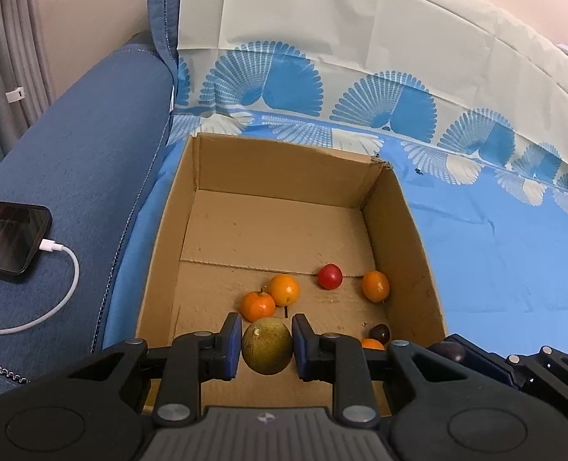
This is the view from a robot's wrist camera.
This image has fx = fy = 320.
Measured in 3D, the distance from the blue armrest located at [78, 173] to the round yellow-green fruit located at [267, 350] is 30.6 cm.
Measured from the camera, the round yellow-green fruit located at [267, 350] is 12.6 cm away.
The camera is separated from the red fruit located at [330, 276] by 38.6 cm.
